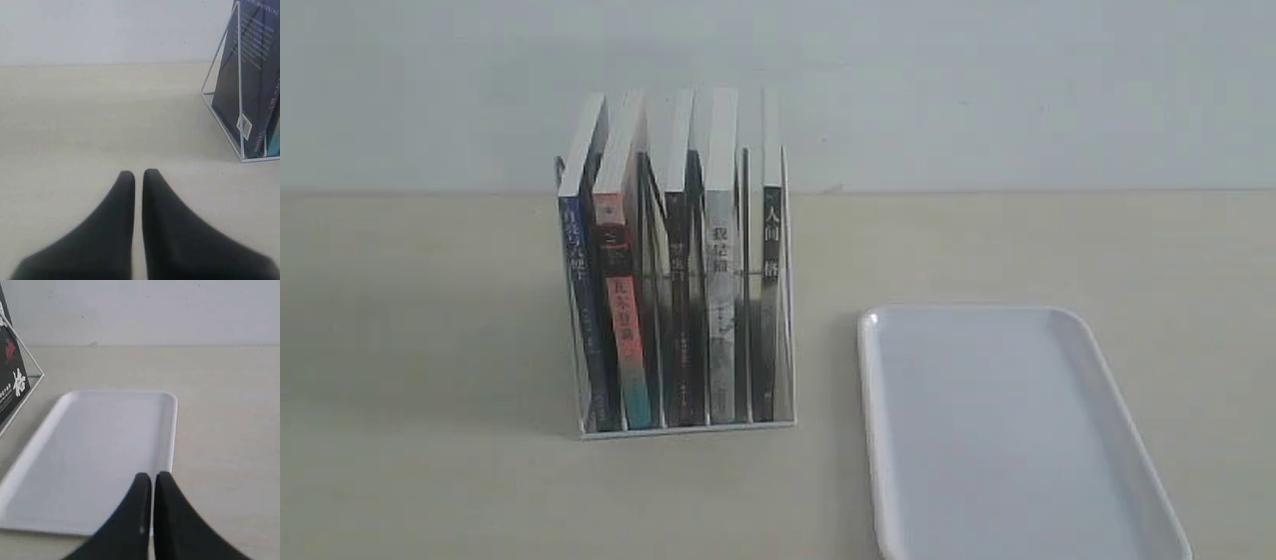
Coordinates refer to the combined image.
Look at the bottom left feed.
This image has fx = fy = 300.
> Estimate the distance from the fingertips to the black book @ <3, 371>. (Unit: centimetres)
I'd put it at 42.0cm.
